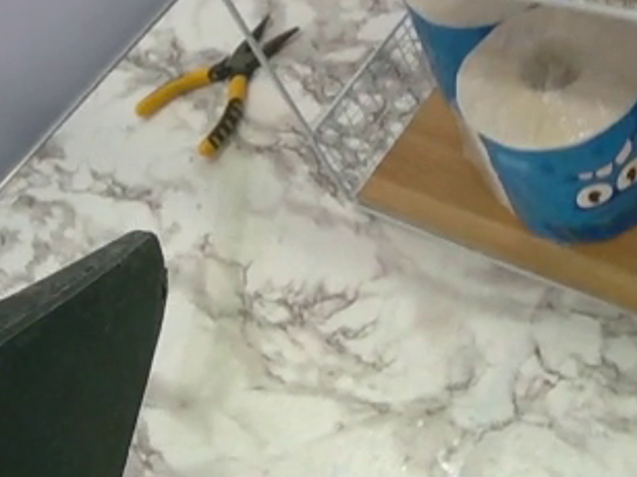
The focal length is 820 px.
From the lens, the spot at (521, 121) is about 17 inches away.
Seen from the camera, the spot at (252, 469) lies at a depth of 21 inches.
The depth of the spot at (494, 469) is 18 inches.
